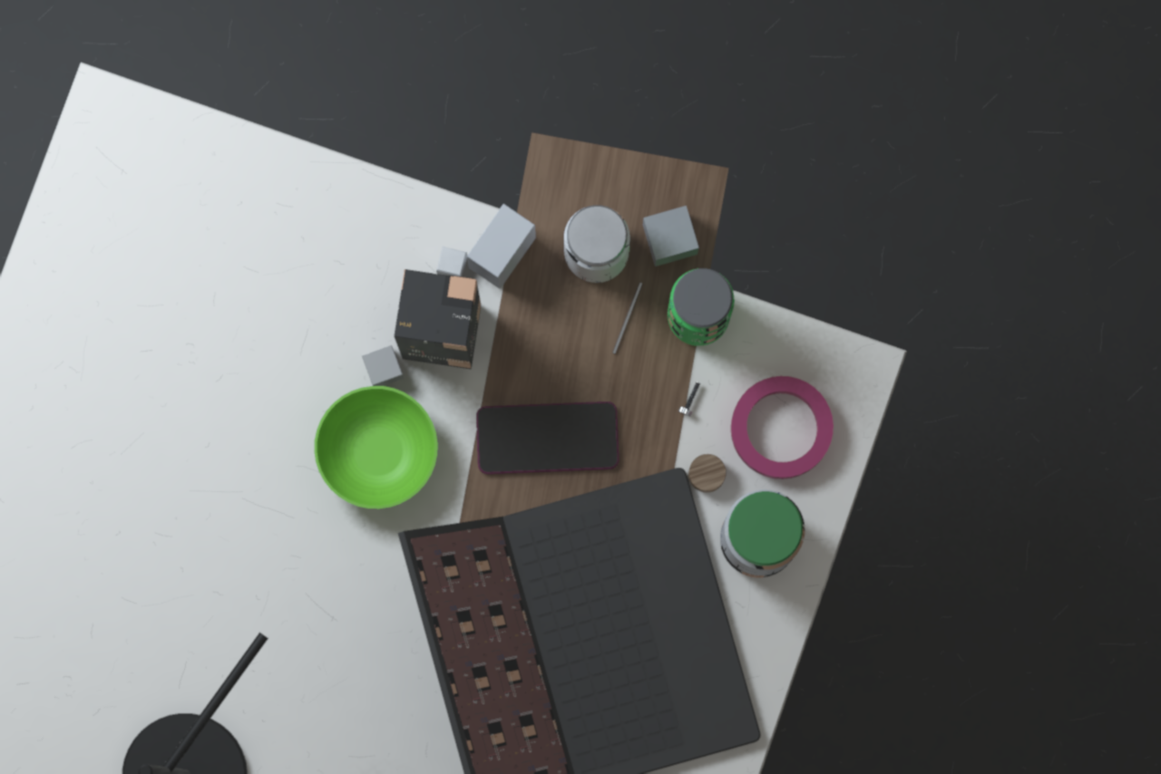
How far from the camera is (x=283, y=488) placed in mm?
3976

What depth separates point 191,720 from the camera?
3933 millimetres

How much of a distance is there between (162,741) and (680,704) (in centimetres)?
54.8

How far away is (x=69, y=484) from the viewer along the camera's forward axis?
397.6 cm

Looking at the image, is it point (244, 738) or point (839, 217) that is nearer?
point (244, 738)

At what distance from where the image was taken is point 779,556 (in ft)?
12.517

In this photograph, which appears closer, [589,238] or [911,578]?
[589,238]

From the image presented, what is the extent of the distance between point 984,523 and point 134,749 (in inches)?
50.03

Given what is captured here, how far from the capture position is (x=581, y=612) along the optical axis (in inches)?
155.40

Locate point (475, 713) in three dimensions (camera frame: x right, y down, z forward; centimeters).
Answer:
(-10.7, 33.5, 381.2)

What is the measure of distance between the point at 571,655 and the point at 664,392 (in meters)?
0.299

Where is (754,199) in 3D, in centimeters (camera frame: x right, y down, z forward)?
(22.2, -23.9, 475.7)

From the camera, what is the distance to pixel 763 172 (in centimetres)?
476.1

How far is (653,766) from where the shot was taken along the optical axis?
3.930 m

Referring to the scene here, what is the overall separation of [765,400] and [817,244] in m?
0.795

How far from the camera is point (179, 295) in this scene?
4000 mm
